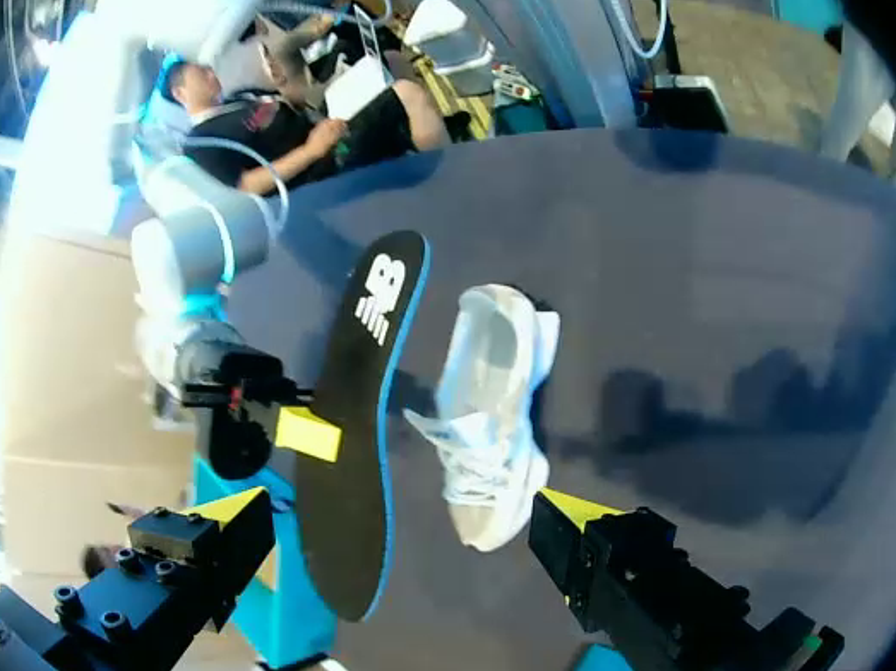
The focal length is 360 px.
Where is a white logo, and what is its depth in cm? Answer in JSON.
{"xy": [384, 281], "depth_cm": 22.2}
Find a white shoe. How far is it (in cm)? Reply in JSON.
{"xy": [502, 348], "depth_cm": 39.3}
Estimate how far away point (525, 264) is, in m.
0.423
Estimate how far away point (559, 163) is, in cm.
40.4
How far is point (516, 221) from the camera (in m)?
0.438
